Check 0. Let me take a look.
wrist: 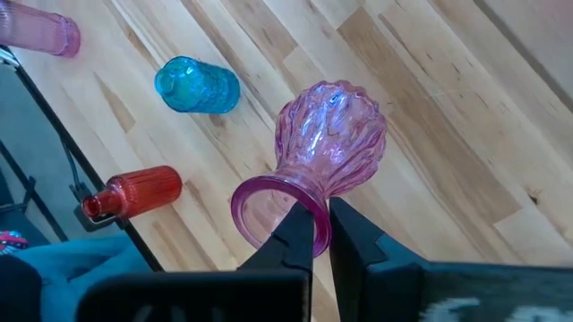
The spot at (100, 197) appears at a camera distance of 14 inches.
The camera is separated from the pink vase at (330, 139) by 5 inches.
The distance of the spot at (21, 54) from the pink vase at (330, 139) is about 26 inches.
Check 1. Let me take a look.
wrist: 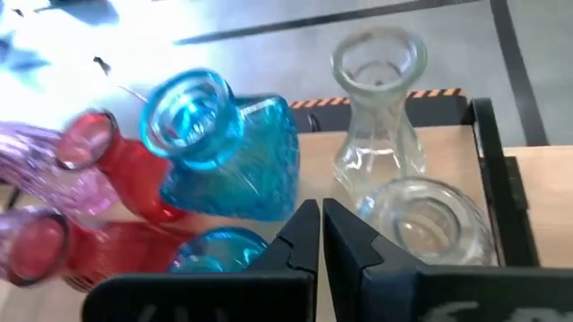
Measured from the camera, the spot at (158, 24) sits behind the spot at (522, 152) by 70 inches.
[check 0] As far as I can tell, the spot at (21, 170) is 72 inches from the camera.
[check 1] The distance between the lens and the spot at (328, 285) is 8 inches.
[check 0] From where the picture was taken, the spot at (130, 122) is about 18 inches away.
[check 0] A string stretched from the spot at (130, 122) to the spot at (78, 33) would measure 7 inches.
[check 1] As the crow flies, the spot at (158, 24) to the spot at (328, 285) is 95 inches.
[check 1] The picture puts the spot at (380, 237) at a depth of 3 inches.
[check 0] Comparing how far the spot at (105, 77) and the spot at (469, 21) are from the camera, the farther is the spot at (105, 77).
